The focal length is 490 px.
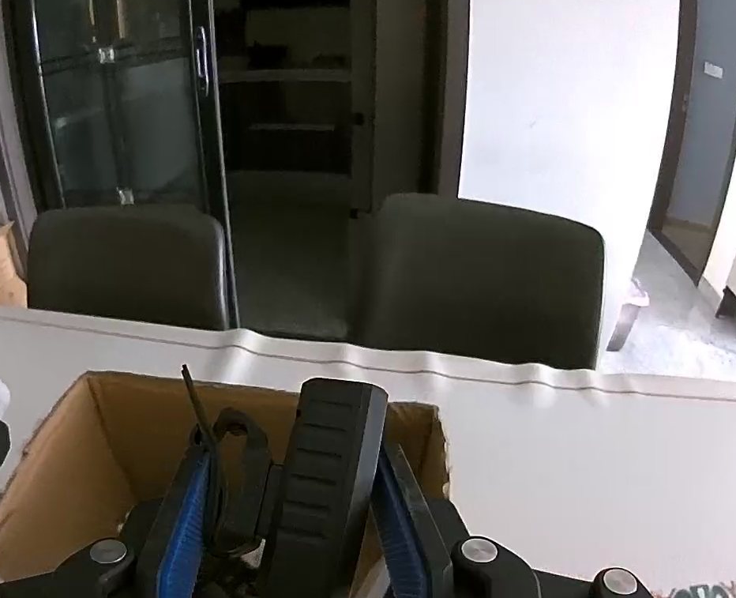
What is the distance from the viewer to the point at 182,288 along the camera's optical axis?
627mm

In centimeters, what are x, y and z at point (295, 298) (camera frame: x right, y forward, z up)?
(-30.5, 205.0, 0.4)

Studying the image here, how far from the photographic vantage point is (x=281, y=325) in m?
1.87

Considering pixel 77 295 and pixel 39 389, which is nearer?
pixel 39 389

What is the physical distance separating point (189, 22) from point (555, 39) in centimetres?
102.1

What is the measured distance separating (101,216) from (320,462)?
671 mm

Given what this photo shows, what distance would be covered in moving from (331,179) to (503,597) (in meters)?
3.32

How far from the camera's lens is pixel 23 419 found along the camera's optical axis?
42.8 cm

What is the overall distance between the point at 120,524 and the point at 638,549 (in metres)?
0.46

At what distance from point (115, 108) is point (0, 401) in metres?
1.58

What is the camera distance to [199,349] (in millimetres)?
561

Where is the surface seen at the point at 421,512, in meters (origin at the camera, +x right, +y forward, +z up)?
(0.011, 0.088, -0.041)

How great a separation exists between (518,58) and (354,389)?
1.27 metres

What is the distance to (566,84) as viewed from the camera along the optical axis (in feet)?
3.75

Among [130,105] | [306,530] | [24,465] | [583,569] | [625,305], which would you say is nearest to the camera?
[306,530]

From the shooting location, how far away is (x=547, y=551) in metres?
0.36

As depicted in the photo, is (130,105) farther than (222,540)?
Yes

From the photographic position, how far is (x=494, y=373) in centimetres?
55.3

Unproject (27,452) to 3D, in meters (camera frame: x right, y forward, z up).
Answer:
(-0.194, 0.220, -0.087)

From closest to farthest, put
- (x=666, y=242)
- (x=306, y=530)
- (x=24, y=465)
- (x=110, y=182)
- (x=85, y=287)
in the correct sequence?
(x=306, y=530) < (x=24, y=465) < (x=85, y=287) < (x=110, y=182) < (x=666, y=242)

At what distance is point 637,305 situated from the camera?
1.73 m

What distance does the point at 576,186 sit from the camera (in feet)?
4.22
